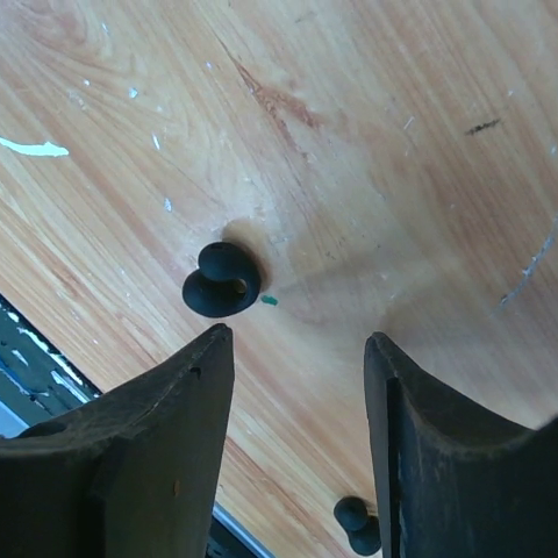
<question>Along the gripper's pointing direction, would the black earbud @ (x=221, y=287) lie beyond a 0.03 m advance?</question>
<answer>No.</answer>
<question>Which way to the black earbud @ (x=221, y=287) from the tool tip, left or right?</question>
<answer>Left.</answer>
